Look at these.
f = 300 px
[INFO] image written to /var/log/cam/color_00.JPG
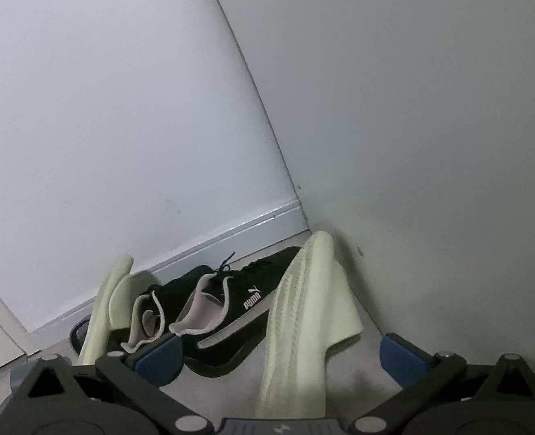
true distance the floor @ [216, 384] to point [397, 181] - 312mm.
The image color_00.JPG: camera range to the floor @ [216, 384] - 328mm.
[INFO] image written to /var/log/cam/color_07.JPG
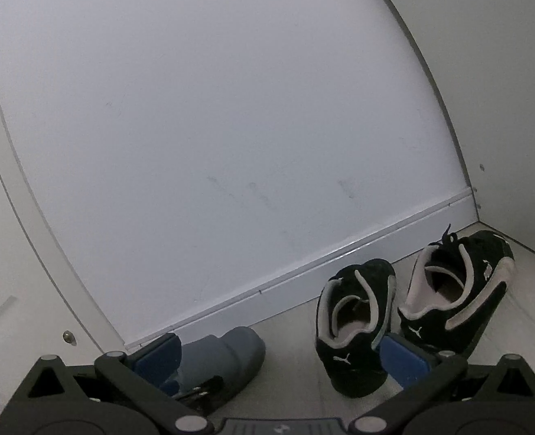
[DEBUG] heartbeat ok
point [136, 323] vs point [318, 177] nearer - Point [318, 177].
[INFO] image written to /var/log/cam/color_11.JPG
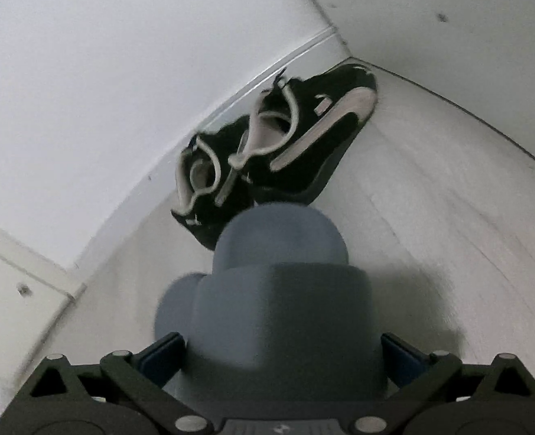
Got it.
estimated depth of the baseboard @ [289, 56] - 438mm.
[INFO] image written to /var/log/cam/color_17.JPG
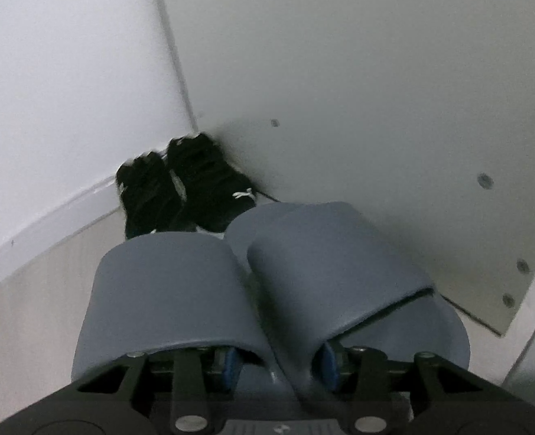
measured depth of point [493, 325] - 167mm.
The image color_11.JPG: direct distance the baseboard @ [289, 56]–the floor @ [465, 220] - 367mm.
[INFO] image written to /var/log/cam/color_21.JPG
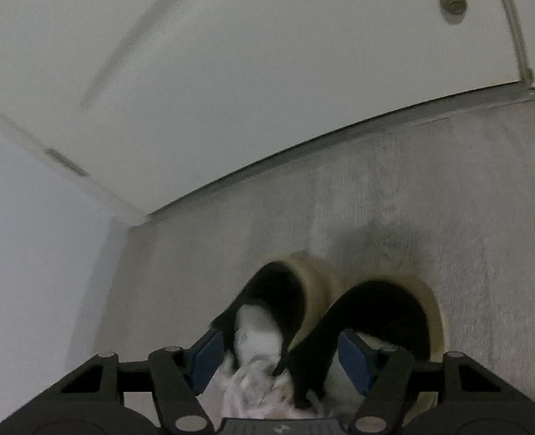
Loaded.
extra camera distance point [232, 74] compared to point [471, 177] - 94mm.
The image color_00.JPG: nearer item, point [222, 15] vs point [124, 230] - Point [222, 15].
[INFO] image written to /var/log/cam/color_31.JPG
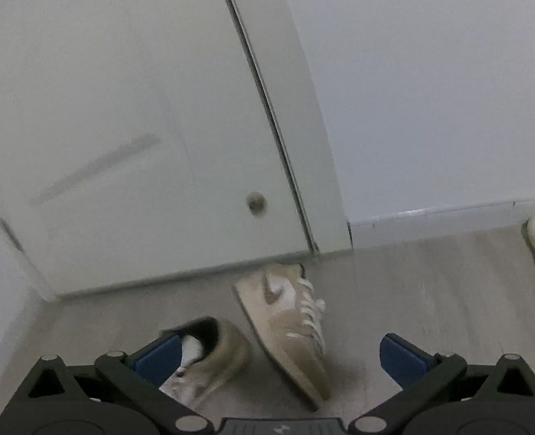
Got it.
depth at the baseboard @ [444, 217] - 476mm.
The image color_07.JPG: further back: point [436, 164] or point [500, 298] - Point [436, 164].
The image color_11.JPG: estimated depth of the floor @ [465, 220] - 215mm.
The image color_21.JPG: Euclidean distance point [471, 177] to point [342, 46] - 191mm.
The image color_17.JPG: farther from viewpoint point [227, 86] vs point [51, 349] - Point [227, 86].
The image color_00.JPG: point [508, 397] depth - 49mm.
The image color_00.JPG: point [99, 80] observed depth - 418mm.
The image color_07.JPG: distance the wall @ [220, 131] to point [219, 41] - 150mm.
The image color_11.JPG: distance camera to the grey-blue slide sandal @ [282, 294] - 99mm.
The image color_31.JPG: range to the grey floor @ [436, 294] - 381mm.
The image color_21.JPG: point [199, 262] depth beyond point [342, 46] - 188mm.
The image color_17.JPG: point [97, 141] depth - 457mm.
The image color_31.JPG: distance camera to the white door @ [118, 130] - 478mm.
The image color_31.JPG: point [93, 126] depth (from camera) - 476mm.
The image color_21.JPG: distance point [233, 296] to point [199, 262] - 114mm.
